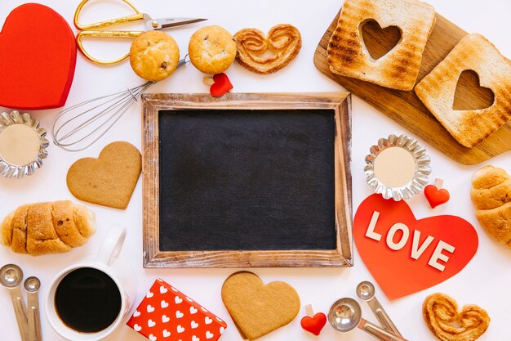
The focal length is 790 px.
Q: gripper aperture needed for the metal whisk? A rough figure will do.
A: about 4cm
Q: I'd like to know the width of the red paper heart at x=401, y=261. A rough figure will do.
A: about 13cm
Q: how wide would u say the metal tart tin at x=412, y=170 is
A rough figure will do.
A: about 7cm
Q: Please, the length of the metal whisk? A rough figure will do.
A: about 17cm
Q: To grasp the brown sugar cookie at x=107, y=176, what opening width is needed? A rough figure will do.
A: about 8cm
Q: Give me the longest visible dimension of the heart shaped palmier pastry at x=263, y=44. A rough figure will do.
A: about 7cm
